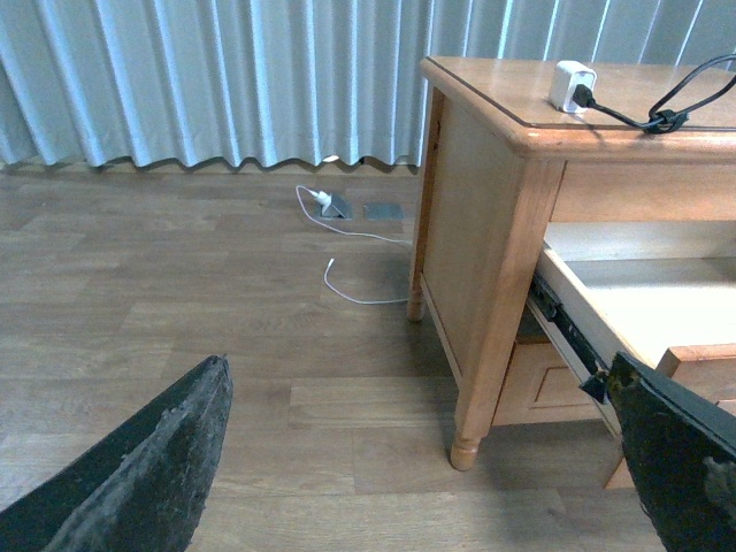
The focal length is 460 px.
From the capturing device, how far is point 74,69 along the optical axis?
1.481 m

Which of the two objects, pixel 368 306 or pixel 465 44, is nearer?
pixel 368 306

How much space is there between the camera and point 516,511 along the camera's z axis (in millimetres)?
626

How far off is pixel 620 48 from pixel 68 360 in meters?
1.774

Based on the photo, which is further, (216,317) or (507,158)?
(216,317)

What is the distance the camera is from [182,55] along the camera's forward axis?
150.2cm

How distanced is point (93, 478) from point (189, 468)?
0.019m

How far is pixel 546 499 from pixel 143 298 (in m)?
0.903

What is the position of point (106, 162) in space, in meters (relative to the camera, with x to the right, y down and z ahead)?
(-0.969, -0.446, 1.690)

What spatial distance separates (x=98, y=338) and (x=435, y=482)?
713mm

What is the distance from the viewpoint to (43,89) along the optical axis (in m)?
1.528

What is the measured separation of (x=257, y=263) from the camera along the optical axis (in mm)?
1185

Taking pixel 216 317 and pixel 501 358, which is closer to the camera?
pixel 501 358

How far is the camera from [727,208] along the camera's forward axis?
0.452 meters

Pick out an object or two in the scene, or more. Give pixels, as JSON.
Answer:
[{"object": "white cord", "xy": [345, 234]}]

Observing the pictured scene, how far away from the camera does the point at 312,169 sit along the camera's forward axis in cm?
179.0

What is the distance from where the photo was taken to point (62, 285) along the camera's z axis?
1072mm

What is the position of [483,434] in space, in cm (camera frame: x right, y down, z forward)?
(15.8, 20.6, 62.4)
